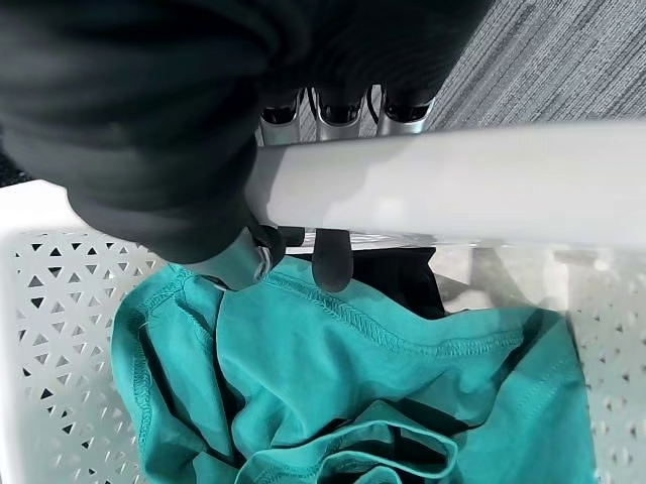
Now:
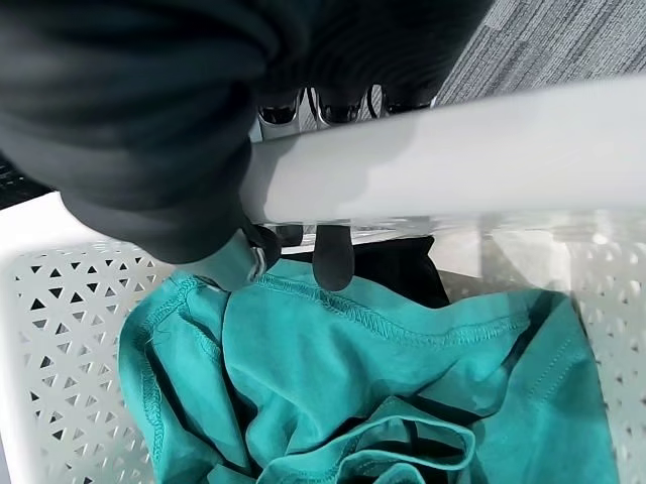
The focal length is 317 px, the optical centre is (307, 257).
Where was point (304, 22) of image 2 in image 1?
on the gripper
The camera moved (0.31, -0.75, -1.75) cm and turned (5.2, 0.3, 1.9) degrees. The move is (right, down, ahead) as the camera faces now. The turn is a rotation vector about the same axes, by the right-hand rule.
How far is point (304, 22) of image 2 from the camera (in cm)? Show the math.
Match in image 1: it moves with the camera, so can't triangulate
Depth by eye: about 5.1 cm
